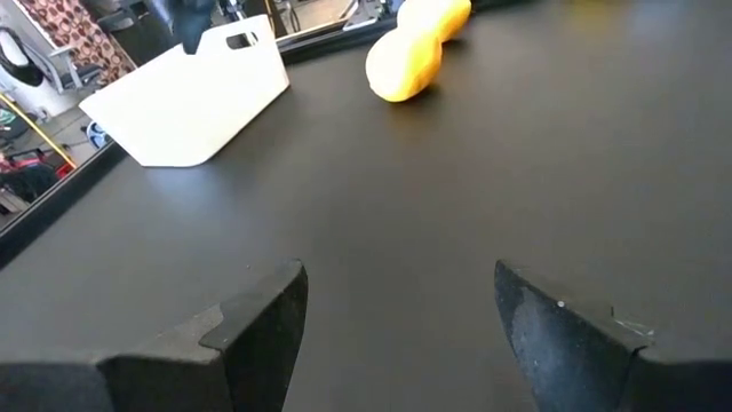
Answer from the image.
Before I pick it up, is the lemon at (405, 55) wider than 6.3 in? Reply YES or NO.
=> NO
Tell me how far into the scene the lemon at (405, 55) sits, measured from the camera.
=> 30.3 cm
